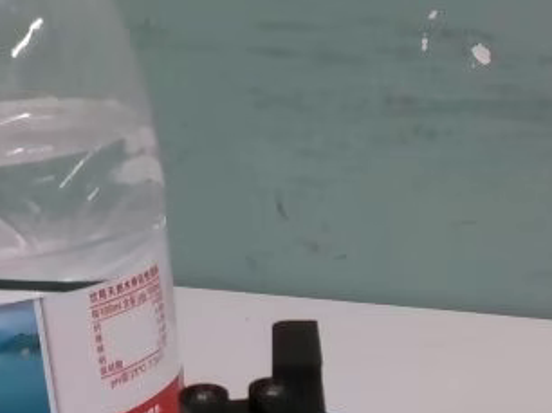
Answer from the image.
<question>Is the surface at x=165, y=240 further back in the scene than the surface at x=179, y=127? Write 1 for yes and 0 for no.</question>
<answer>0</answer>
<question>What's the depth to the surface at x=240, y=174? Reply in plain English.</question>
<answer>The estimated depth of the surface at x=240, y=174 from the camera is 0.555 m.</answer>
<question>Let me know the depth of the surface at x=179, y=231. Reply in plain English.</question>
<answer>The distance between the lens and the surface at x=179, y=231 is 0.582 m.</answer>
